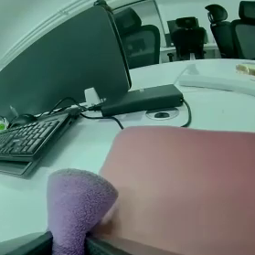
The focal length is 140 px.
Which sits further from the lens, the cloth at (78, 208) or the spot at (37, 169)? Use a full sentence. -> Of the spot at (37, 169) and the cloth at (78, 208), the one farther from the camera is the spot at (37, 169).
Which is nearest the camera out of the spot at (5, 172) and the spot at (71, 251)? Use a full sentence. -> Between the spot at (5, 172) and the spot at (71, 251), the one more in the foreground is the spot at (71, 251).
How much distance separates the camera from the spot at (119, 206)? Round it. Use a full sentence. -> From where the picture was taken, the spot at (119, 206) is about 13 cm away.
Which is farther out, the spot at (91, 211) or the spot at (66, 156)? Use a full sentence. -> Of the spot at (91, 211) and the spot at (66, 156), the one with the larger depth is the spot at (66, 156).
